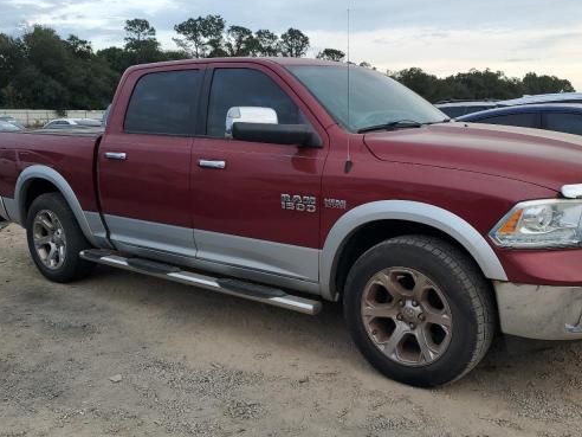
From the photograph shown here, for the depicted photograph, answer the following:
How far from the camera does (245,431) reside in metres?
3.20

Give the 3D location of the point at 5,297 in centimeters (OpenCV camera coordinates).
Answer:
(-247, 69, 555)

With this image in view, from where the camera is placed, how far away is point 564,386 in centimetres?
352

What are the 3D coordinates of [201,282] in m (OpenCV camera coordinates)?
(-0.62, 0.45, 4.42)

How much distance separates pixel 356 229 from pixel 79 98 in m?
82.8

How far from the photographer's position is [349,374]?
3.79 m

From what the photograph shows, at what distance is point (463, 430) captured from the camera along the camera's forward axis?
3.13 m

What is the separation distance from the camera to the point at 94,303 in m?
5.32

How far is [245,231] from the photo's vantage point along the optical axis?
4.21 metres

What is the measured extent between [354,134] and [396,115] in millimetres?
664

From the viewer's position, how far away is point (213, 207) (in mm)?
4369

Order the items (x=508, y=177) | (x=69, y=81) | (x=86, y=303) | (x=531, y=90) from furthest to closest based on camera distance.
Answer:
(x=69, y=81), (x=531, y=90), (x=86, y=303), (x=508, y=177)

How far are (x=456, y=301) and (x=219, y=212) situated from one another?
5.89 ft

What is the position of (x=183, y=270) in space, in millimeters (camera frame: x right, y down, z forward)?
(-811, 396, 4808)

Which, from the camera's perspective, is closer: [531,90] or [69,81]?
[531,90]

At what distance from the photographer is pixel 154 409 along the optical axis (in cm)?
347

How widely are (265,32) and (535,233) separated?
46490mm

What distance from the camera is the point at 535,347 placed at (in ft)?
10.7

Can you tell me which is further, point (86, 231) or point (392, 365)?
point (86, 231)

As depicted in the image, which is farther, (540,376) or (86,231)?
(86,231)

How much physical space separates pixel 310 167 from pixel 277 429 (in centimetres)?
154

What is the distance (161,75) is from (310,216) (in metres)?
1.98

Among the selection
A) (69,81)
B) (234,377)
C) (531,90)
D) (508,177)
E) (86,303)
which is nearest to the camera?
(508,177)
